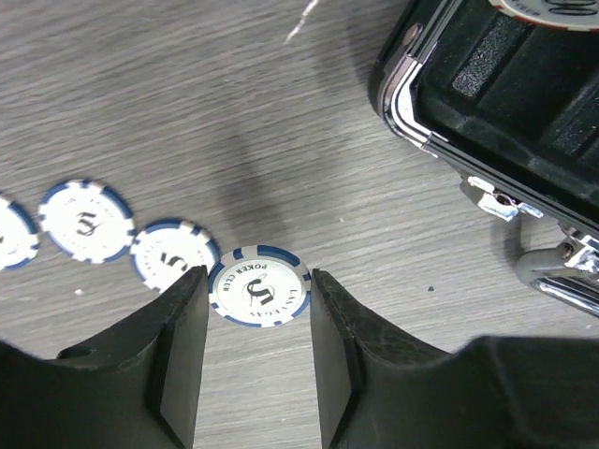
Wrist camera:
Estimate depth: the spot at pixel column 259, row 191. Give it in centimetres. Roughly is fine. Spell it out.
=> Sixteen centimetres.
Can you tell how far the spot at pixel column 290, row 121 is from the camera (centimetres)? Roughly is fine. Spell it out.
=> Fifteen centimetres.
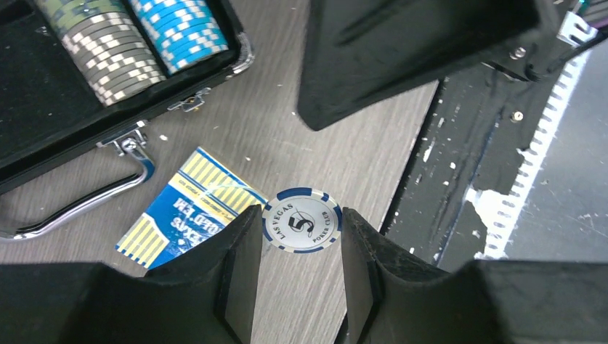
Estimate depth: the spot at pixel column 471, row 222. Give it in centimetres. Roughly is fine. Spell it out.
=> Twenty-nine centimetres.
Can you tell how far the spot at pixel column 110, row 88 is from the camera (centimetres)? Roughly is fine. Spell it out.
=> Seventeen centimetres.
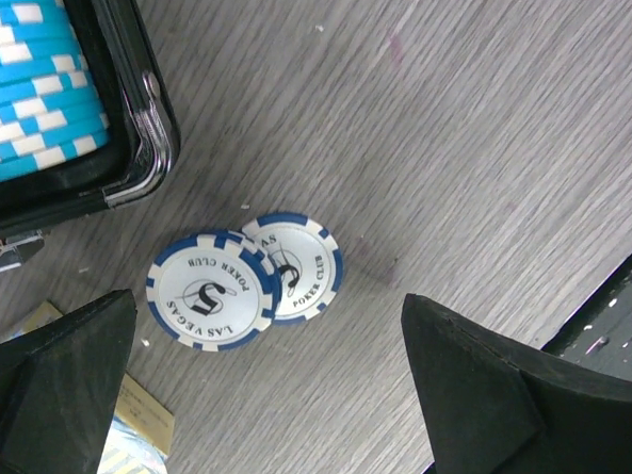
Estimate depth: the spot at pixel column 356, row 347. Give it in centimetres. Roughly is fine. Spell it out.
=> Seventeen centimetres.
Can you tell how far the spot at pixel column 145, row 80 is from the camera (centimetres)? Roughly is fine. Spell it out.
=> Ten centimetres.
